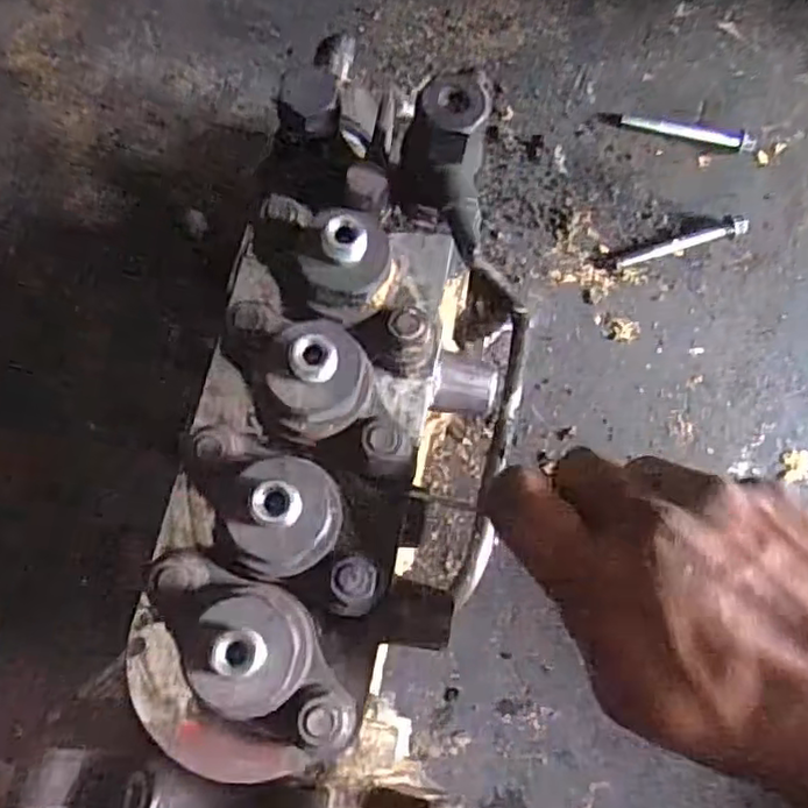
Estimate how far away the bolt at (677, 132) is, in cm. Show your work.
Endpoints: (600, 121), (757, 144)
Real size ≈ 10.9 cm
Size in the image = √((757 − 600)² + (144 − 121)²) = 159 px
Focal length ≈ 760 px
Distance from the camera = focal length × real size ÷ size in the image = 760 × 10.9 ÷ 159 = 52.1 cm
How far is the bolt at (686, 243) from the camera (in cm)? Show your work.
Endpoints: (611, 266), (748, 221)
Real size ≈ 9.7 cm
Size in the image = √((748 − 611)² + (266 − 221)²) = 144 px
Distance from the camera = focal length × real size ÷ size in the image = 760 × 9.7 ÷ 144 = 51.2 cm
